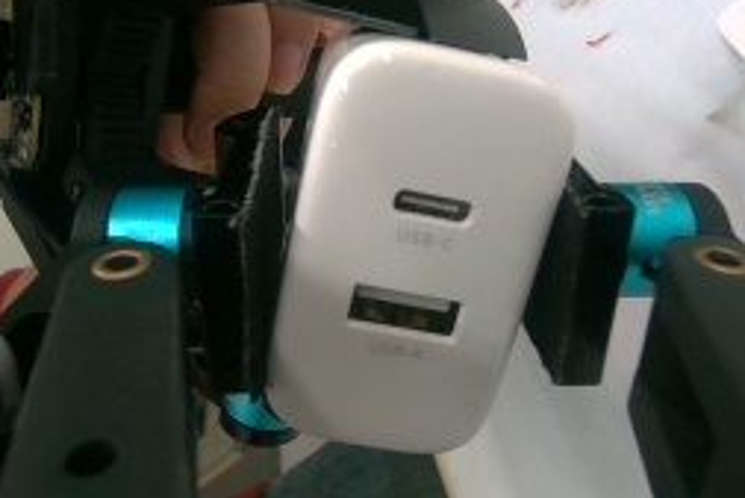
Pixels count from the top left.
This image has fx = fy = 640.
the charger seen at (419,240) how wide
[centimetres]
3.5 cm
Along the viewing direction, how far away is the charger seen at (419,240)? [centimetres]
8.7 cm
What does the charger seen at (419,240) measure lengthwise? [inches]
2.3 in
